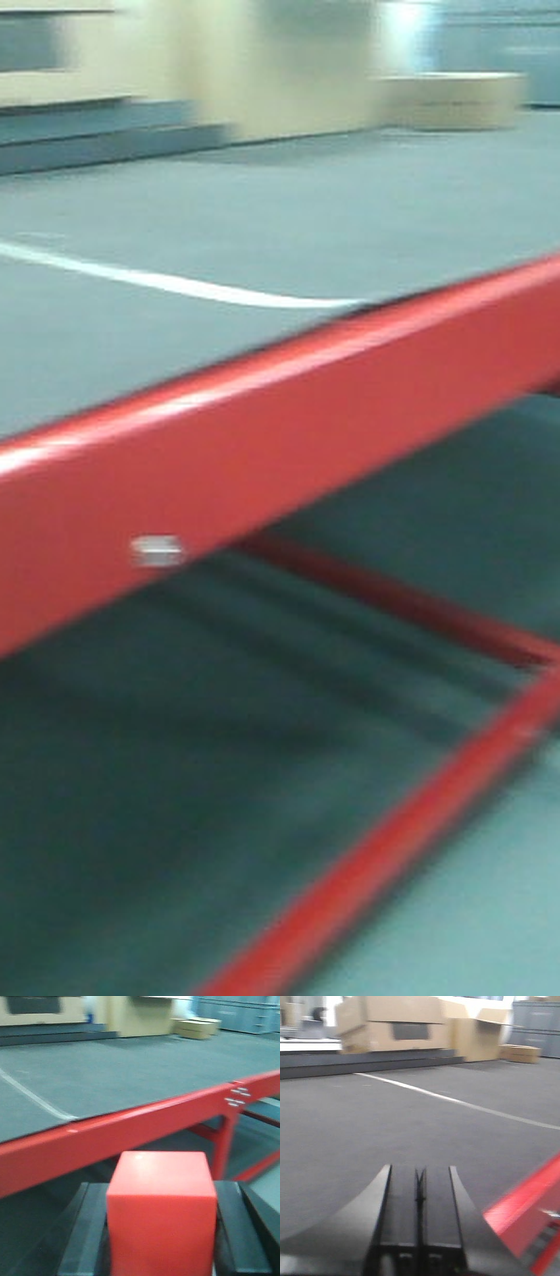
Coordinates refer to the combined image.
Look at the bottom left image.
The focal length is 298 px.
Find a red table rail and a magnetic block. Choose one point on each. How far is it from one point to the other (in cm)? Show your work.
Red table rail: pixel (116, 1131), depth ≈ 74.0 cm
Magnetic block: pixel (161, 1213), depth ≈ 9.2 cm
Gap across the image ≈ 10.5 cm
Depth gap = 74.0 - 9.2 = 64.8 cm
Total distance = √(gap across the image² + depth gap²) = √(10.5² + 64.8²) = 65.6 cm
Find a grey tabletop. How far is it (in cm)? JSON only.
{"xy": [116, 1069], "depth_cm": 112.4}
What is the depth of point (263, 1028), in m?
2.41
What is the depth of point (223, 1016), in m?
2.51
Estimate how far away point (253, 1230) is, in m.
0.09
